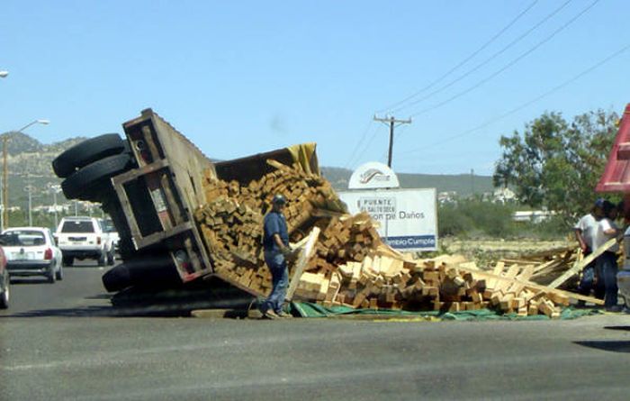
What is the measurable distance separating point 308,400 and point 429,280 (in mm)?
7438

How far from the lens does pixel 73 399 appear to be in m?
9.27

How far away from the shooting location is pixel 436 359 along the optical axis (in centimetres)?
1138

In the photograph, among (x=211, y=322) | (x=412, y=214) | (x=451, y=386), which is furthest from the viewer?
(x=412, y=214)

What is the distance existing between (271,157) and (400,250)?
932 centimetres

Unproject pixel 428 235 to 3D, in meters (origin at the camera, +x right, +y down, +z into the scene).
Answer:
(2.76, 0.85, 28.00)

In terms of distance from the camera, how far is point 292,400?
9094 millimetres

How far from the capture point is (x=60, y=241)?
146 ft

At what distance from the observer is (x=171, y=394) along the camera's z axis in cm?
945

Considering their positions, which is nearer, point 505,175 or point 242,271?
point 242,271

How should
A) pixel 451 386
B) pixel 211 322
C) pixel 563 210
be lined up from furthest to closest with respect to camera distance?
pixel 563 210
pixel 211 322
pixel 451 386

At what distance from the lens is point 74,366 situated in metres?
11.1

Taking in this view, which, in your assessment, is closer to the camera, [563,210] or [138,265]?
[138,265]

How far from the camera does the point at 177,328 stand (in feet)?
47.9

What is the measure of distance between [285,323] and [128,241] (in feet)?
12.4

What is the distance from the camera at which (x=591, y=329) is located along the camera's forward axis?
46.6ft

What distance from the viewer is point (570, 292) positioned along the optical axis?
18.8 meters

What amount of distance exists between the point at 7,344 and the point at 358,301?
5455mm

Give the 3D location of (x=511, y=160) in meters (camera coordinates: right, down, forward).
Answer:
(12.03, -2.42, 70.75)

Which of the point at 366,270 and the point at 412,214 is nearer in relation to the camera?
the point at 366,270

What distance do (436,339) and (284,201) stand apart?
425cm

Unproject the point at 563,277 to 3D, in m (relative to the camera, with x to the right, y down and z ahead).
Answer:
(3.90, 1.21, 18.11)

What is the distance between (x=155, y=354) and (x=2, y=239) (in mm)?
20722
